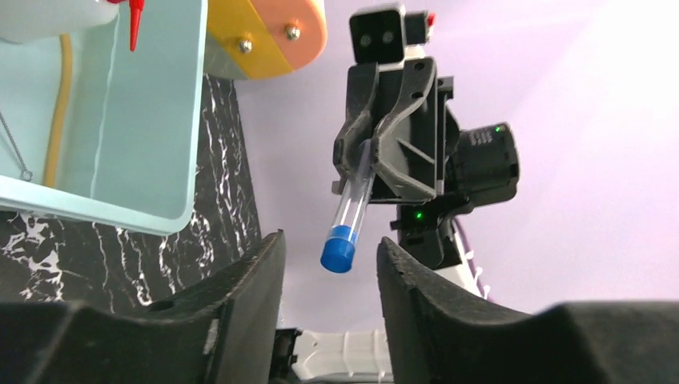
Prompt: Mirror this picture across its vertical midline: is the teal bin at pixel (126, 170) now right or left of centre?
Response: Right.

Prompt: Between the teal bin at pixel (126, 170) and the image centre, which has the smaller pixel x-coordinate, the centre or the object?
Response: The object.

